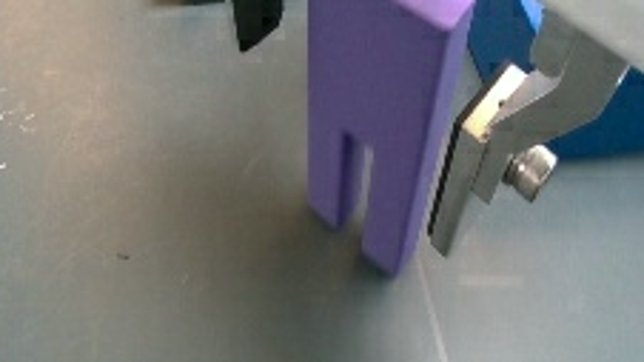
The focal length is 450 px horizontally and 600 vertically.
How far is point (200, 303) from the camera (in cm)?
19.2
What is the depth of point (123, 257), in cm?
20.3
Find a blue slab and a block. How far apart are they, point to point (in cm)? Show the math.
Blue slab: at (639, 118), depth ≈ 22.4 cm
Block: at (388, 27), depth ≈ 13.6 cm
Difference in the image plane ≈ 14.2 cm
Depth difference = 22.4 - 13.6 = 8.8 cm
Total distance = √(difference in the image plane² + depth difference²) = √(14.2² + 8.8²) = 16.7 cm
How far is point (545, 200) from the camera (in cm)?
22.5
